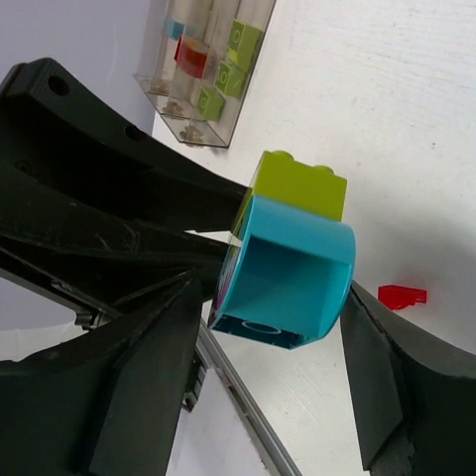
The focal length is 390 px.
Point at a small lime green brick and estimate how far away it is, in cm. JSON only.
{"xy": [243, 40], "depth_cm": 43.1}
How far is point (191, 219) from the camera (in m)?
0.197
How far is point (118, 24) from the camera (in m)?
0.655
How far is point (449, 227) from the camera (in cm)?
26.4
